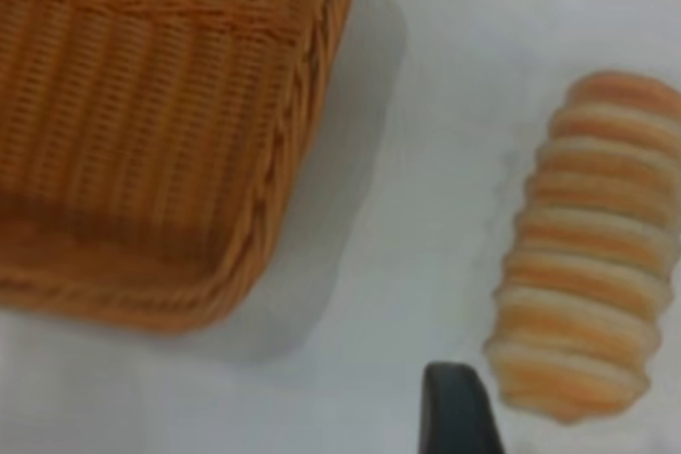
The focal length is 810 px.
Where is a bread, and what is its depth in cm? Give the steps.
Position in the image: (584, 293)
Edges: (551, 415), (642, 78)
Size in the image = sqrt((642 - 551)^2 + (415 - 78)^2) = 349 px
Physical size: about 14.1 cm
Distance = focal length * physical size / size in the image = 810 * 14.1 / 349 = 32.7 cm
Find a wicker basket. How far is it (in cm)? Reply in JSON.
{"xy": [102, 64], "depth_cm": 43.0}
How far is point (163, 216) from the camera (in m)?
0.394
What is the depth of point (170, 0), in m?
0.423
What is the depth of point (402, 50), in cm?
40.8
